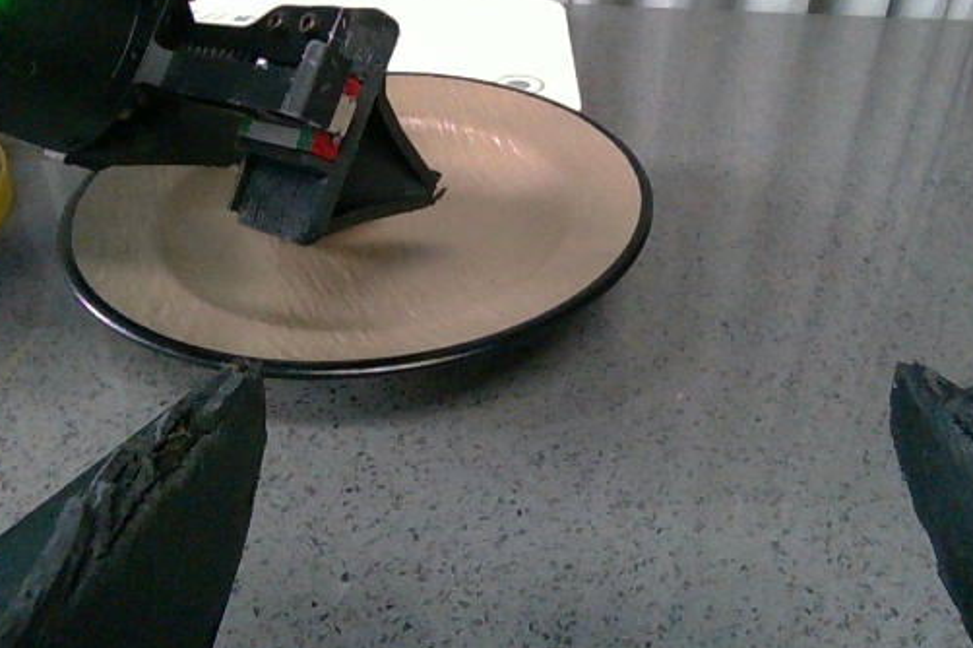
If the hand keeps moving straight where it points, how far until the fingertips are level with the beige plate located at (539, 222)? Answer in a sentence.
Moving straight along its axis, the tool tip reaches the level of the beige plate located at (539, 222) after 20 cm.
